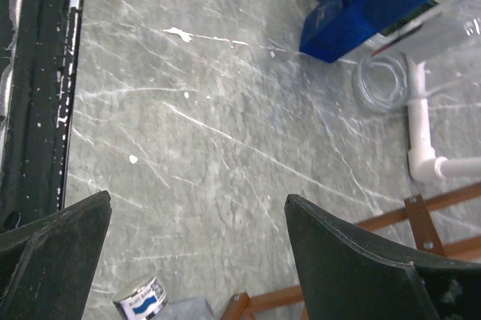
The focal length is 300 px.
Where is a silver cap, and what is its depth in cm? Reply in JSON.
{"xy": [140, 300], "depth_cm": 19.9}
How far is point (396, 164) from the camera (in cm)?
46.1
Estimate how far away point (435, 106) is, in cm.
49.5
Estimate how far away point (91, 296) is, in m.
0.333
